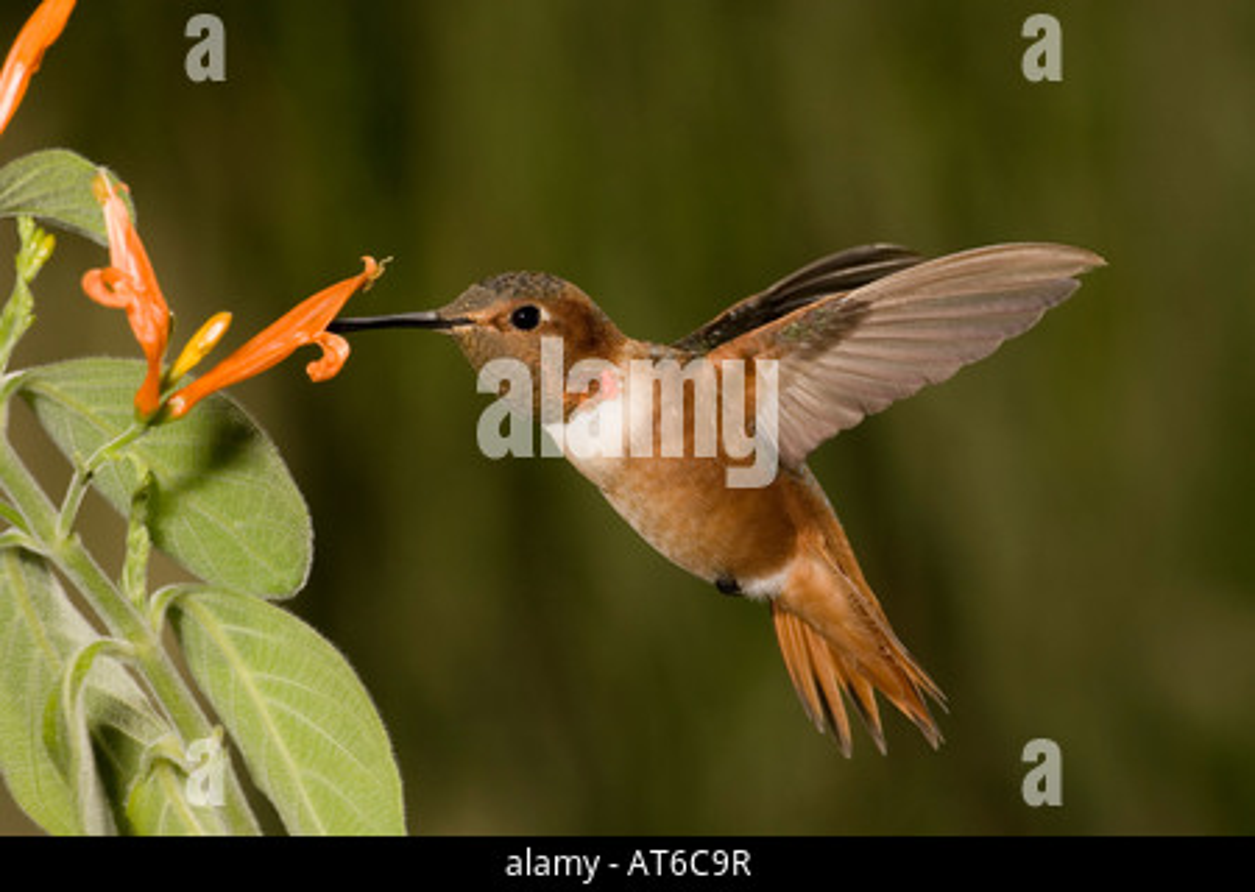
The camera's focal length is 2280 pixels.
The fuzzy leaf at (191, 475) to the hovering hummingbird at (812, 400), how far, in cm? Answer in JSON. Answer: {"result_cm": 7.5}
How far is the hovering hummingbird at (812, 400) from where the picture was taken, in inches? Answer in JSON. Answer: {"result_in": 10.8}
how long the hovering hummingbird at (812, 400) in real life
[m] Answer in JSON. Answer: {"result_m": 0.083}
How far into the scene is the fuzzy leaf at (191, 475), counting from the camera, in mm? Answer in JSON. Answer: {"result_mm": 249}
